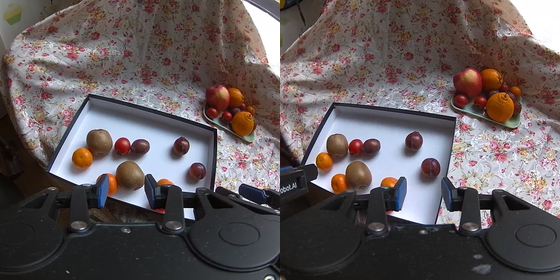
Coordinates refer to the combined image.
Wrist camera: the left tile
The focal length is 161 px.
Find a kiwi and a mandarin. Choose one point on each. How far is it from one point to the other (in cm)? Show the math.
Kiwi: at (130, 175), depth ≈ 27.7 cm
Mandarin: at (82, 157), depth ≈ 30.0 cm
Difference across the image ≈ 9.6 cm
Depth difference = 30.0 - 27.7 = 2.3 cm
Distance = √(difference across the image² + depth difference²) = √(9.6² + 2.3²) = 9.9 cm
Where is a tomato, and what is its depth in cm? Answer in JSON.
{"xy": [122, 146], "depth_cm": 32.2}
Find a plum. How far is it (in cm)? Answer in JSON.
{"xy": [140, 146], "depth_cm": 32.1}
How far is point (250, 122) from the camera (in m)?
0.332
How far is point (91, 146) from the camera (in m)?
0.311
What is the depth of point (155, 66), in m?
0.436
